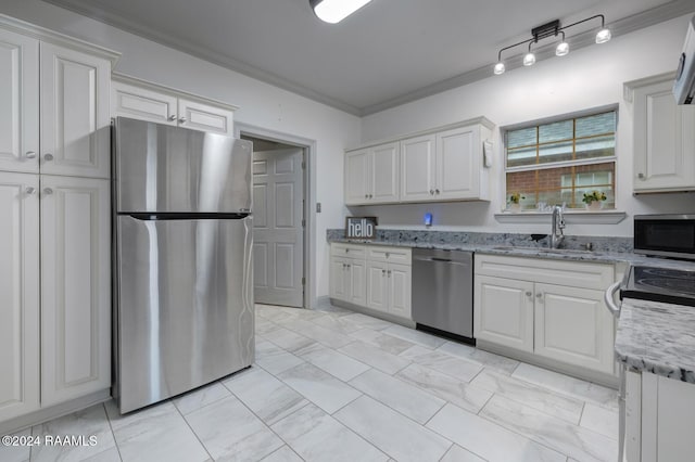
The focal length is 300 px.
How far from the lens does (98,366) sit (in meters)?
1.79

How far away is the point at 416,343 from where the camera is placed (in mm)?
2762

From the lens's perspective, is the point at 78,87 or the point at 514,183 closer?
the point at 78,87

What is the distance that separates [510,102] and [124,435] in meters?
3.93

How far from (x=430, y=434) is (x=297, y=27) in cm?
302

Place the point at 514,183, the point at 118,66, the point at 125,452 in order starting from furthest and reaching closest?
1. the point at 514,183
2. the point at 118,66
3. the point at 125,452

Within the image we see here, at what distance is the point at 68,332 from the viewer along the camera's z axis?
1.70m

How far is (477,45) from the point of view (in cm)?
275

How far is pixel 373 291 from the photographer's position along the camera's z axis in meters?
3.44

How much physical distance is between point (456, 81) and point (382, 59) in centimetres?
93

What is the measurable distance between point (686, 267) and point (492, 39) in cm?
220

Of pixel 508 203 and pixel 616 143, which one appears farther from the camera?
pixel 508 203

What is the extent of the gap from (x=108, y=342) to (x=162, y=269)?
20.9 inches

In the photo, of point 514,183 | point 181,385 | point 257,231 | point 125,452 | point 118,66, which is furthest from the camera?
point 257,231

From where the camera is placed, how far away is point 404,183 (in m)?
3.53

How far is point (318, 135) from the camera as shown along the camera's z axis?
12.7 ft

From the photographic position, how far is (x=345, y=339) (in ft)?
9.27

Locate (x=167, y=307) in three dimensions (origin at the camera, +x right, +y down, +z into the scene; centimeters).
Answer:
(-110, 47, 186)

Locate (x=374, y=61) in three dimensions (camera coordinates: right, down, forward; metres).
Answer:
(0.27, -1.70, 3.04)

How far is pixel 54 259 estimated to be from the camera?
5.45 ft

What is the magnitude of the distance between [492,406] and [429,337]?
1.07 metres

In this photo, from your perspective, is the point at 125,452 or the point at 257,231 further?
the point at 257,231

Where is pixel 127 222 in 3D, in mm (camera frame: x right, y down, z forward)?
(-1253, -46, 1736)
